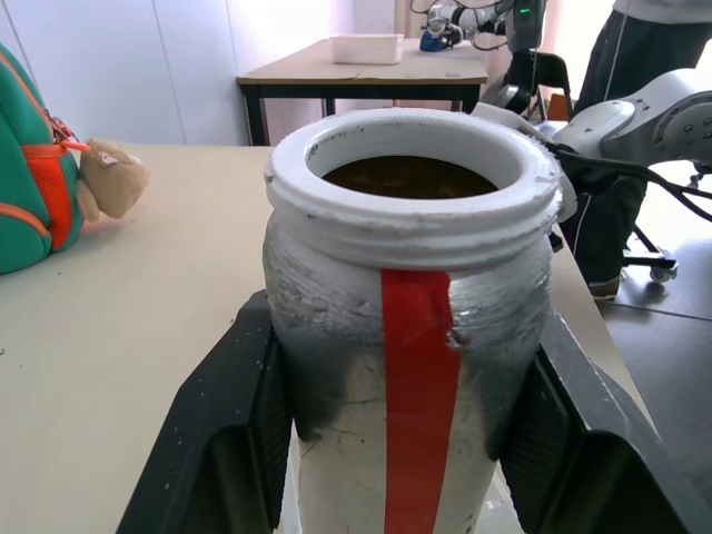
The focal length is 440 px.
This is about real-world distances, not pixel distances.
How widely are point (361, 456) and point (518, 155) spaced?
5.3cm

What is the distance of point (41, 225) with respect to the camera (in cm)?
43.2

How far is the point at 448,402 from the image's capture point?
6.2 cm

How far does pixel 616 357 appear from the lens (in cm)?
29.0

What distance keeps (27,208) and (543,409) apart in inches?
19.87

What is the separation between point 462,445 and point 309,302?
34 millimetres

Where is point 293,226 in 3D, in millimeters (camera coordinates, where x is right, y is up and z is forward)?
(-8, 6, 59)

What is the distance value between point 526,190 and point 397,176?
0.082 feet

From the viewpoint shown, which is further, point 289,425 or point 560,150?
point 560,150

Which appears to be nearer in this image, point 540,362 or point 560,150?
point 540,362

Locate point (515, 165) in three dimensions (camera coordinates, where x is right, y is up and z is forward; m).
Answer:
(0.024, 0.016, 0.066)

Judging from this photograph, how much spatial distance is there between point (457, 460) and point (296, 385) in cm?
2.9

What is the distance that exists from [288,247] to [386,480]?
0.042 meters

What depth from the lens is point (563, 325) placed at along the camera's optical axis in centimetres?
7.3

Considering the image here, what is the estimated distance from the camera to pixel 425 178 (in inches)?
3.00

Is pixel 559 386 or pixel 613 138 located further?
pixel 613 138

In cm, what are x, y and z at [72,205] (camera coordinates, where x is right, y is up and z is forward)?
(-29.3, 6.5, 44.9)

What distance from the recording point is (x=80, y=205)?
1.480 feet

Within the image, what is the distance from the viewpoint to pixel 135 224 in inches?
20.89

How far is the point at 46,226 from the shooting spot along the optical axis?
0.440m

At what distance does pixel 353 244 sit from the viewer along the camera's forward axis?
0.055 m
